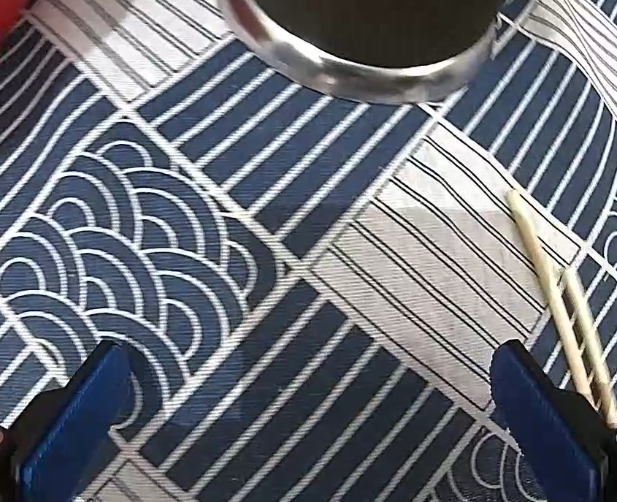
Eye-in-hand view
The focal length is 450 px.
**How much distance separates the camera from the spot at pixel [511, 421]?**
0.098 meters.

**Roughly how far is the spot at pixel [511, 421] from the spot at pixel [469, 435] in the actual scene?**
0.033 meters.

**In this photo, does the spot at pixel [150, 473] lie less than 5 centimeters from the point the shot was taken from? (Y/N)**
N.

